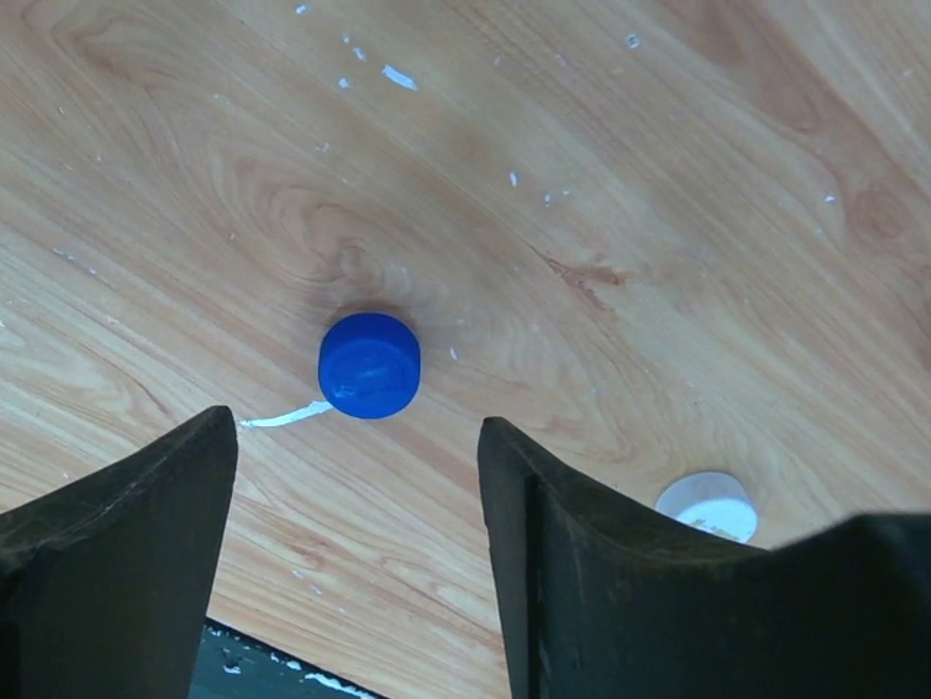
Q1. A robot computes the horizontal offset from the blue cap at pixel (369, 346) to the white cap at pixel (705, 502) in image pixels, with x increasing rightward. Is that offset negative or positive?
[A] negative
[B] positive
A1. [B]

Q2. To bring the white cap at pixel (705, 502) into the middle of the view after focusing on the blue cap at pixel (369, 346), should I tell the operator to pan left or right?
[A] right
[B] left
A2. [A]

